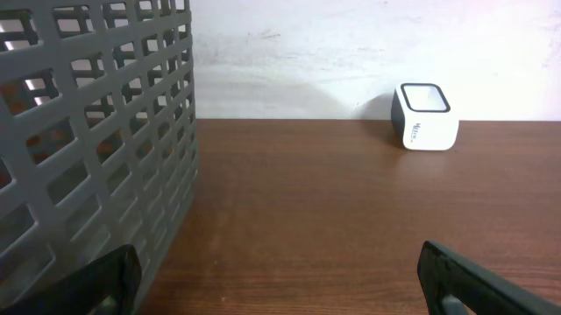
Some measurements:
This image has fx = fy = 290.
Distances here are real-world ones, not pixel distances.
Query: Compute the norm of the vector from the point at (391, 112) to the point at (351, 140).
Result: Around 141 millimeters.
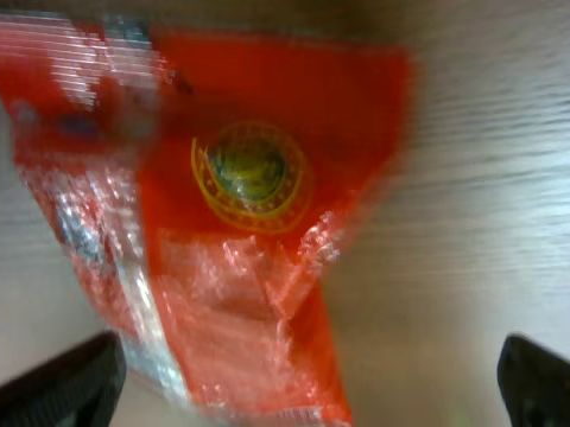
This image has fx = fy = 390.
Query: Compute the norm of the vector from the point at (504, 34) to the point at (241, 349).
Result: Around 116 millimeters.
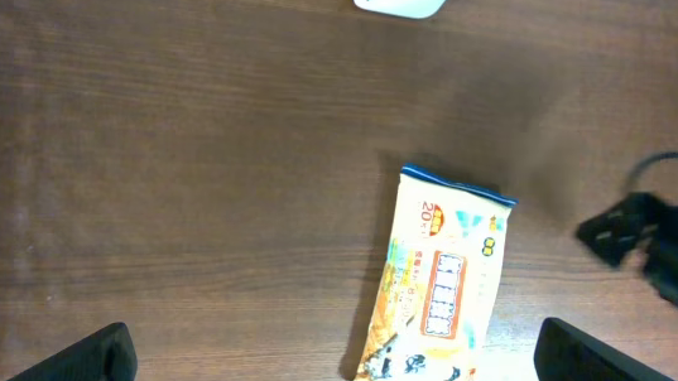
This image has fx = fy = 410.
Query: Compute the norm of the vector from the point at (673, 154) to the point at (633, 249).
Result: Around 288 millimeters.
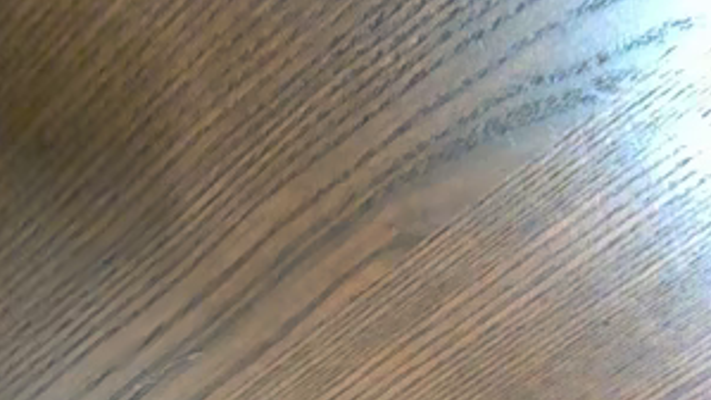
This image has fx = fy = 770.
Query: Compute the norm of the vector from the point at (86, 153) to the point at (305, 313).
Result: Around 56 millimeters.
